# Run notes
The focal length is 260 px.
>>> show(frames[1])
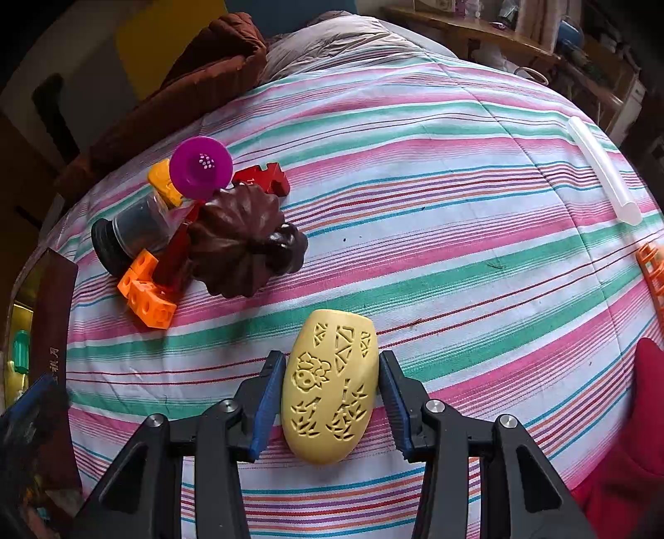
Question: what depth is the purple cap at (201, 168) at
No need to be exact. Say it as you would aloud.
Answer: Seventeen centimetres.

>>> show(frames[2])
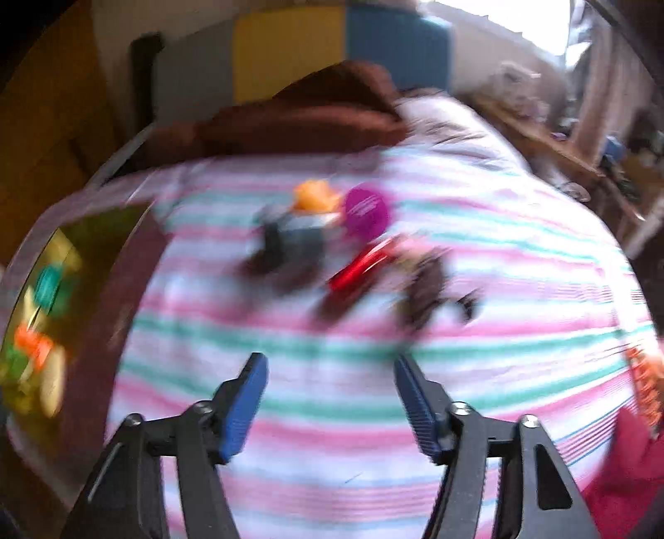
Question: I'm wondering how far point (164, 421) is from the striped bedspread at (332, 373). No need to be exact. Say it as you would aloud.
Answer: Thirteen centimetres.

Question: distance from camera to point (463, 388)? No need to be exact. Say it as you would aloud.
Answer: Seventeen centimetres.

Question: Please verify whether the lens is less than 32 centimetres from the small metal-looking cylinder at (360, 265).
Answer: Yes.

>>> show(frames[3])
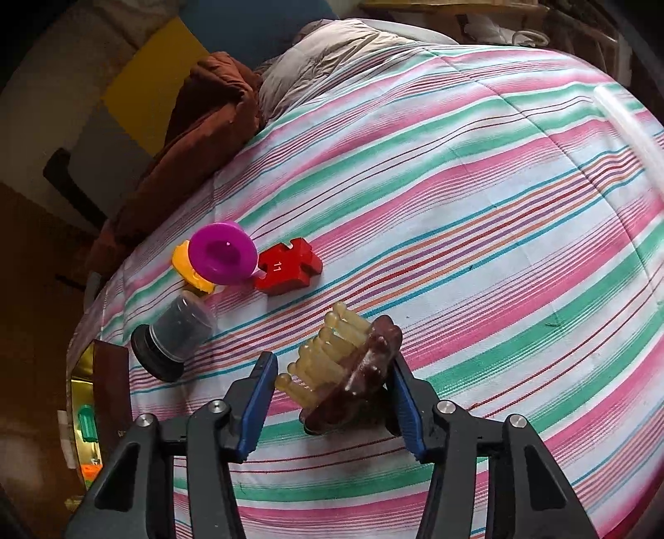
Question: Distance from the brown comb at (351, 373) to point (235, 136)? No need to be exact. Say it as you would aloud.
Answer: Twenty-eight centimetres.

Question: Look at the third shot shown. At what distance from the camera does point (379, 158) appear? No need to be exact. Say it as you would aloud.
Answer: Eighteen centimetres.

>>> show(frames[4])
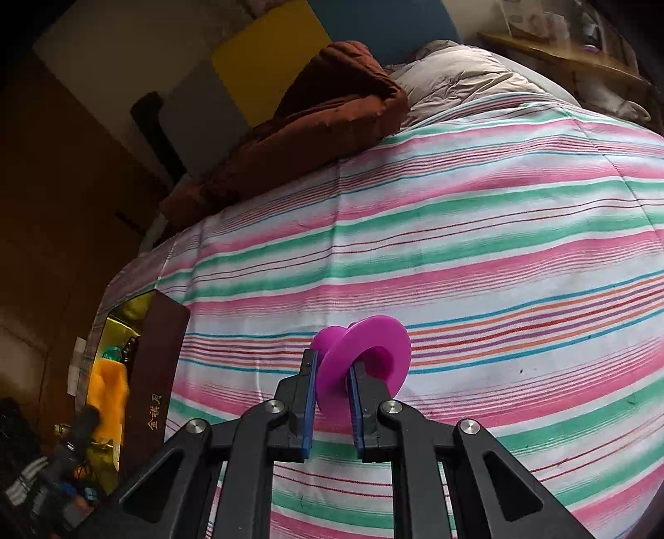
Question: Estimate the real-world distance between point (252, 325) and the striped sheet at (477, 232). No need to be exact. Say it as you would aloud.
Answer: Twenty-one centimetres.

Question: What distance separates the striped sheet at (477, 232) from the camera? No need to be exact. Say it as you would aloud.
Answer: Seventeen centimetres.

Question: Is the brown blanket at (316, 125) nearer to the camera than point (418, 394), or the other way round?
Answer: Point (418, 394).

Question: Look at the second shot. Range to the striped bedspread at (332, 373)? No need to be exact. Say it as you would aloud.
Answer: Eighteen centimetres.

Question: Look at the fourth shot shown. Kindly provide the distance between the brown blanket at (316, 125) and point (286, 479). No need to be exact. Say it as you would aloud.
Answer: Thirty-four centimetres.

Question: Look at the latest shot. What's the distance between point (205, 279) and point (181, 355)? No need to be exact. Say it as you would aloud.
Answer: Ten centimetres.

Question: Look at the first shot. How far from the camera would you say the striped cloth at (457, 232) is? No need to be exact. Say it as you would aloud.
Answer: Fifteen centimetres.

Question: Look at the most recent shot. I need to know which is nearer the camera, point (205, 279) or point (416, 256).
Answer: Point (416, 256).

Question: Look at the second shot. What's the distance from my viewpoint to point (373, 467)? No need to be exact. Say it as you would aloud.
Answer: Fourteen centimetres.

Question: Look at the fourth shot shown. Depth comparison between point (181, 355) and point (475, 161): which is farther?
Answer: Point (181, 355).

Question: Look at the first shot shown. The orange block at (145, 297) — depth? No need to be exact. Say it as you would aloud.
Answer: Fourteen centimetres.

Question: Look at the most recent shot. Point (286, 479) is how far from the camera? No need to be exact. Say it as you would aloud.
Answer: Fourteen centimetres.

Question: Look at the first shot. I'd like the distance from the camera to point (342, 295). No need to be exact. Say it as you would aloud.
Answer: Fourteen centimetres.

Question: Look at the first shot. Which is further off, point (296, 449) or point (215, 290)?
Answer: Point (215, 290).

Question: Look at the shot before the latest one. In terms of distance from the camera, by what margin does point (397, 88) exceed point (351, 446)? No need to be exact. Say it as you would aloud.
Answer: Eight centimetres.

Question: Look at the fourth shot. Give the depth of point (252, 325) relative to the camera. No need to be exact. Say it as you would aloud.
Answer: Twenty-two centimetres.

